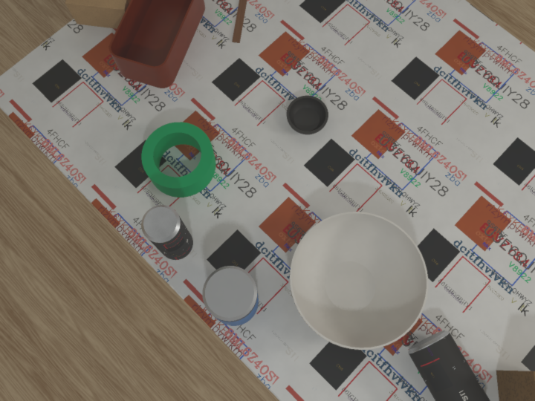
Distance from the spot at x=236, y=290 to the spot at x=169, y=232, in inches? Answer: 4.7 in
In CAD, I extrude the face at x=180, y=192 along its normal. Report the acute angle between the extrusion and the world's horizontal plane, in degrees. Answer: 0 degrees
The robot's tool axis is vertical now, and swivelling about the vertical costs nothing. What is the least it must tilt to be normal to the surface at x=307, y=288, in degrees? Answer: 44 degrees
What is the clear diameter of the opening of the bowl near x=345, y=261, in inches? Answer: 7.4 in
